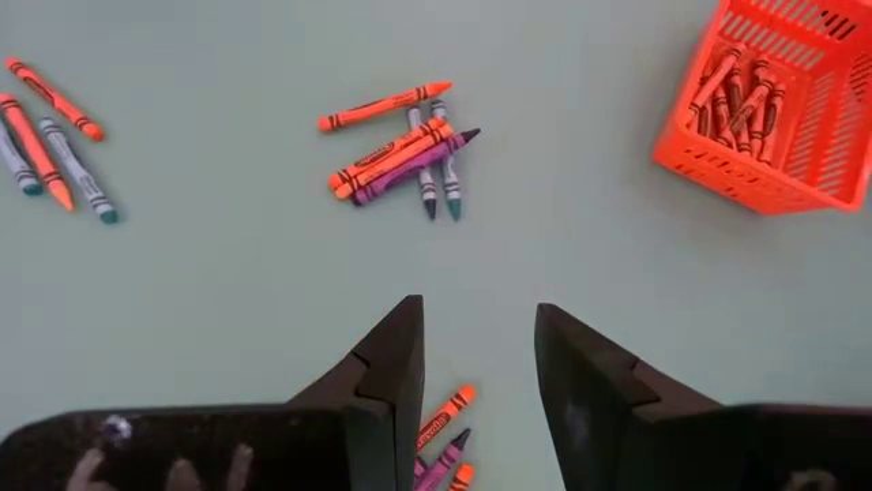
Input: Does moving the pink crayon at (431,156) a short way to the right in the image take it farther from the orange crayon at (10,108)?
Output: yes
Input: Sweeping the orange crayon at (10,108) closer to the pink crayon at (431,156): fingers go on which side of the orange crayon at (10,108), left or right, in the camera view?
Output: left
